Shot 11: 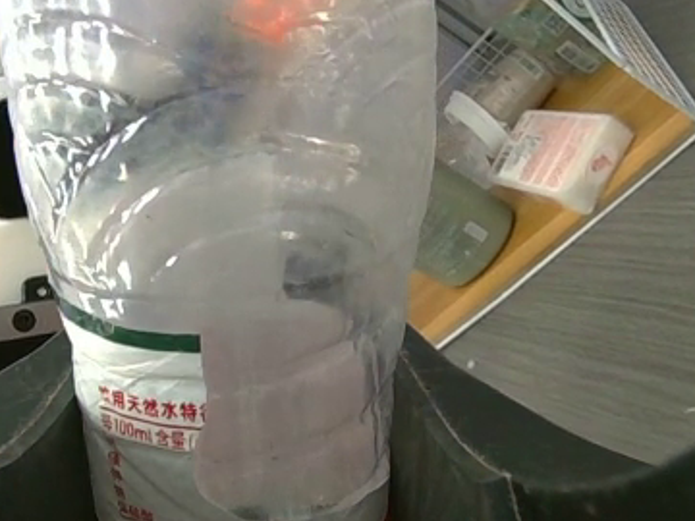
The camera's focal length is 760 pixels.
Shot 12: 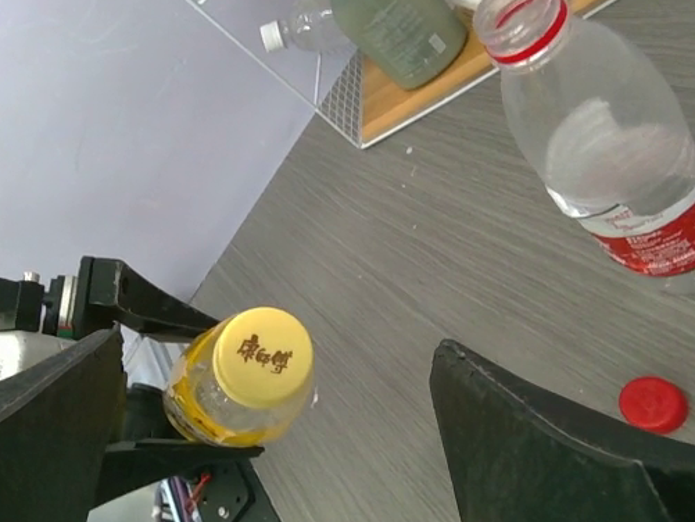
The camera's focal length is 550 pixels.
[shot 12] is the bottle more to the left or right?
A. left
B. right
B.
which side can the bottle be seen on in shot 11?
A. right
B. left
B.
